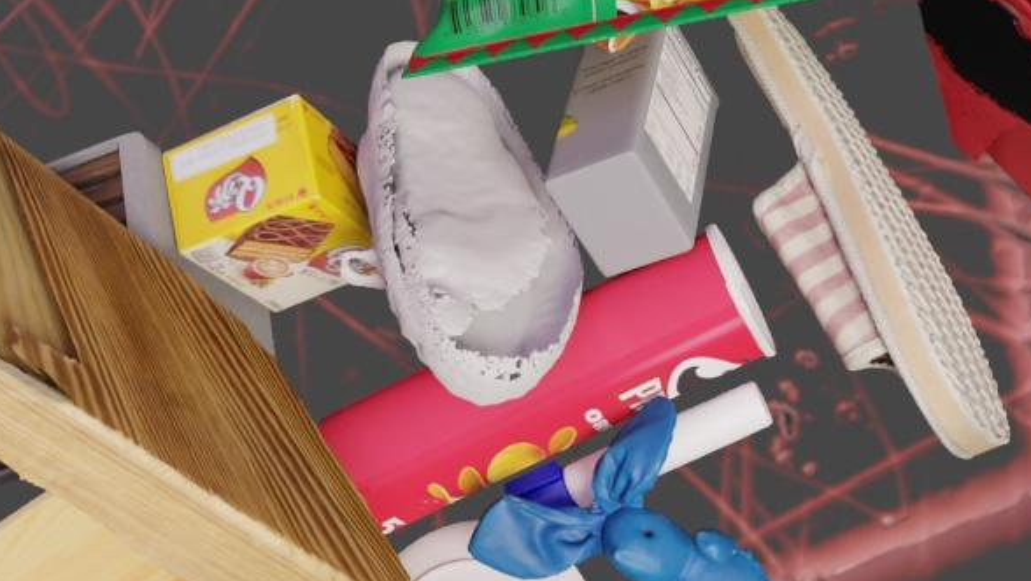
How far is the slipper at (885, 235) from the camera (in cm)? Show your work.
Edges: (728, 21), (984, 454)
Real size parallel to the image plane: about 23.3 cm
Size in pixels = sqrt((984 - 728)^2 + (454 - 21)^2) = 503 px
Focal length: about 1610 px
Depth = focal length * real size / size in pixels = 1610 * 23.3 / 503 = 74.6 cm
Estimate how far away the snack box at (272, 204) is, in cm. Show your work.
Edges: (250, 113), (290, 308)
Real size parallel to the image plane: about 10.6 cm
Size in pixels = sqrt((290 - 250)^2 + (308 - 113)^2) = 199 px
Depth = focal length * real size / size in pixels = 1610 * 10.6 / 199 = 85.8 cm
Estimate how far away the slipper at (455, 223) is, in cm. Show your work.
Edges: (377, 62), (537, 384)
Real size parallel to the image plane: about 17.8 cm
Size in pixels = sqrt((537 - 377)^2 + (384 - 62)^2) = 360 px
Depth = focal length * real size / size in pixels = 1610 * 17.8 / 360 = 79.6 cm
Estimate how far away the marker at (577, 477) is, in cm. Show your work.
Edges: (519, 497), (764, 397)
Real size parallel to the image plane: about 12.9 cm
Size in pixels = sqrt((764 - 519)^2 + (497 - 397)^2) = 265 px
Depth = focal length * real size / size in pixels = 1610 * 12.9 / 265 = 78.4 cm
